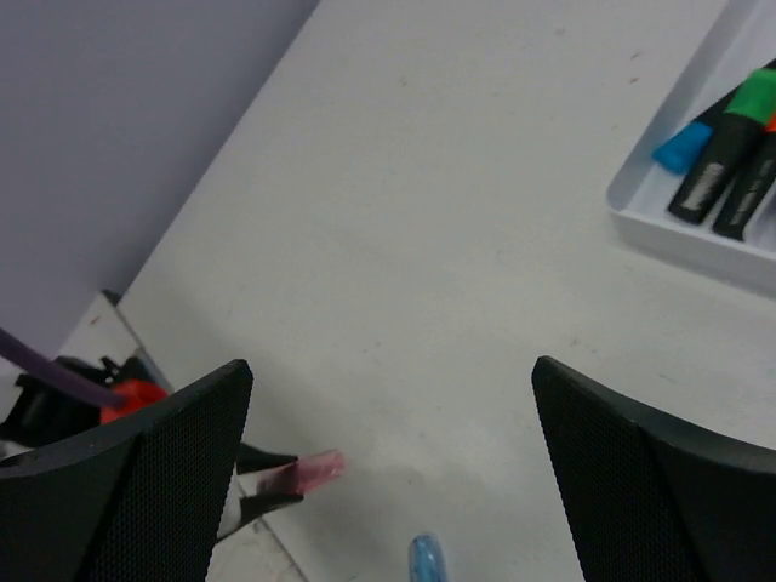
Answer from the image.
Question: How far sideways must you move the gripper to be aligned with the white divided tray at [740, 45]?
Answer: Best guess: 10.2 inches right.

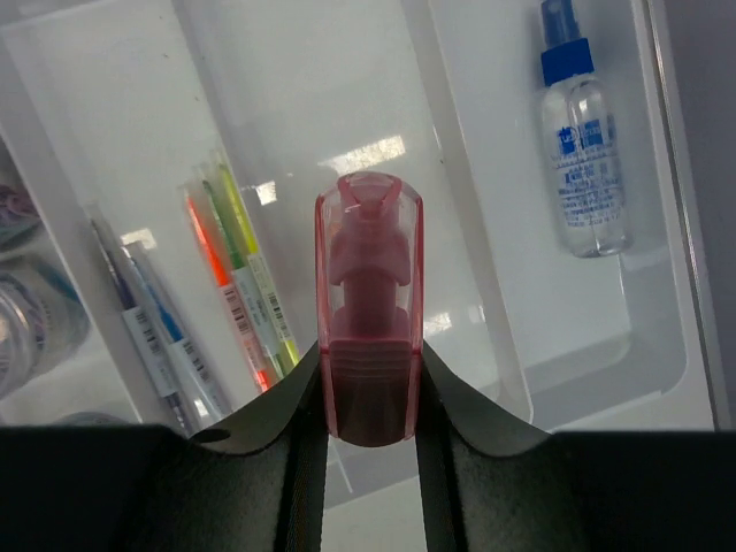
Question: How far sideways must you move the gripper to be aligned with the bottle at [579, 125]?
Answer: Best guess: 4.1 inches right.

